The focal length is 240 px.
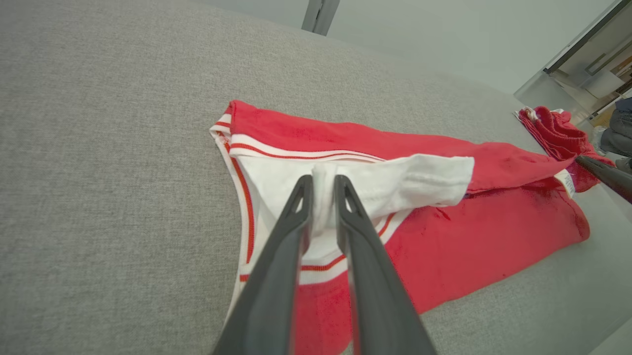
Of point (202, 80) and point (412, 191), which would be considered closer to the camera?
point (412, 191)

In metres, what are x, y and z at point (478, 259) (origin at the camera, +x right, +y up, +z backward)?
(0.142, -0.081, -0.209)

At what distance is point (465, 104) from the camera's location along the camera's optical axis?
39.3cm

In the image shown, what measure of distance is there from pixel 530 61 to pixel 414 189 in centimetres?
118.7

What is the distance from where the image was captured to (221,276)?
13.5 centimetres

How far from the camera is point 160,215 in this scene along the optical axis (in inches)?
5.49

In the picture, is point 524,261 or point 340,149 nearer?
point 340,149

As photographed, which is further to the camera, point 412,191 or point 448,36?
point 448,36

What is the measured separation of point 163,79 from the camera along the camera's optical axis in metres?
0.198

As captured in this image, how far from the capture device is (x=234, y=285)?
0.443 ft

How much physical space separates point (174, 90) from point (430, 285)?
0.253 m

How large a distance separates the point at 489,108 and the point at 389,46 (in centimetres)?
42.3

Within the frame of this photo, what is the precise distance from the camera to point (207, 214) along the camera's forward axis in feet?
0.490

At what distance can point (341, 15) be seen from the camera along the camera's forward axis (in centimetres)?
64.1

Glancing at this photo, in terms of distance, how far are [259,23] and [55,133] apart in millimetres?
263

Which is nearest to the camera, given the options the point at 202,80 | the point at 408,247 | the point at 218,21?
the point at 408,247

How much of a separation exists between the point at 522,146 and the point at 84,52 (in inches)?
22.20

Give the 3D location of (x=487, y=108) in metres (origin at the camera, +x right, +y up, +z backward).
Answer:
(0.304, 0.109, -0.425)

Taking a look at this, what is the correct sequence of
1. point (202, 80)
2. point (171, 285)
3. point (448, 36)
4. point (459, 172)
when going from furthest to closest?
point (448, 36) → point (202, 80) → point (459, 172) → point (171, 285)

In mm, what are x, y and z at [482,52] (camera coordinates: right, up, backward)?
(585, 413, -836)

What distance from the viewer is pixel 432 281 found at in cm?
17.9

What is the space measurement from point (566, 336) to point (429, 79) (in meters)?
0.378

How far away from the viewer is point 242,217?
6.14 inches
